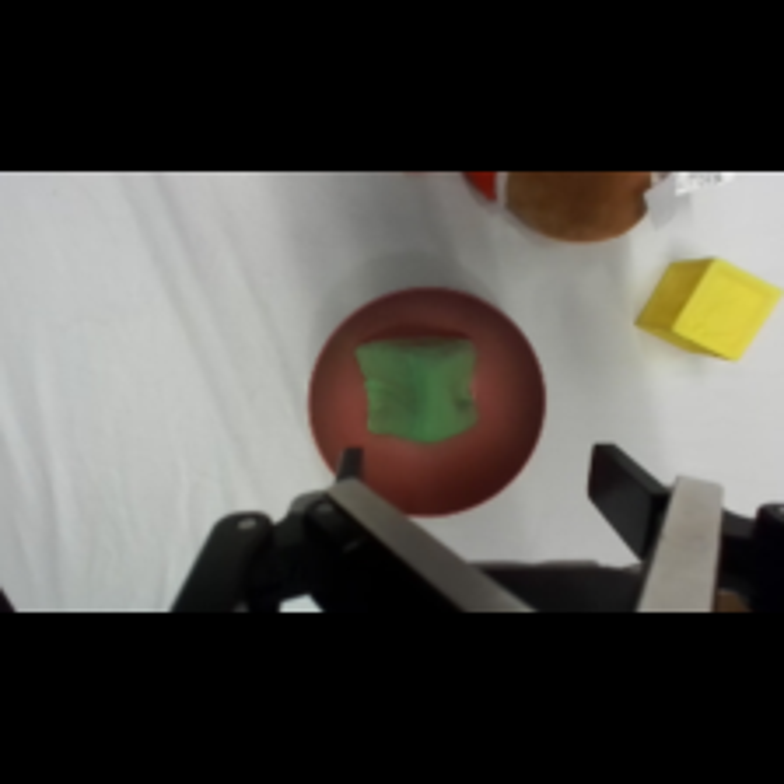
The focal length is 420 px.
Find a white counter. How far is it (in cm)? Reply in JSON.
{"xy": [159, 351], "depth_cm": 36.4}
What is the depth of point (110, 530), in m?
0.405
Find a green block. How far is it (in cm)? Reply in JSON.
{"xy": [418, 386], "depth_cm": 33.7}
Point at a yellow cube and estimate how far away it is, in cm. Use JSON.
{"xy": [708, 306], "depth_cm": 29.5}
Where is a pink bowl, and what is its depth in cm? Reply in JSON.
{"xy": [509, 446], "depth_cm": 34.0}
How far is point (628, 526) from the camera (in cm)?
12.6
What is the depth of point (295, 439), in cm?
38.1
